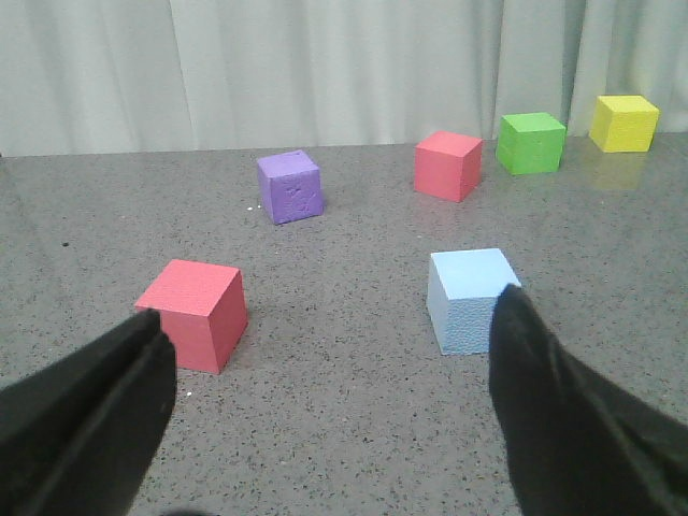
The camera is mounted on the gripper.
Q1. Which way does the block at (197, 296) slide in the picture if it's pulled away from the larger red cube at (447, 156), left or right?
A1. left

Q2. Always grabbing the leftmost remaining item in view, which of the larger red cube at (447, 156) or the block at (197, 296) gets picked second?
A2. the larger red cube

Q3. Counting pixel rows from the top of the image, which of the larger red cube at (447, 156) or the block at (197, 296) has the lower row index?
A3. the larger red cube

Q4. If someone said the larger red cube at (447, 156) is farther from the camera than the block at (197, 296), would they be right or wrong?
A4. right

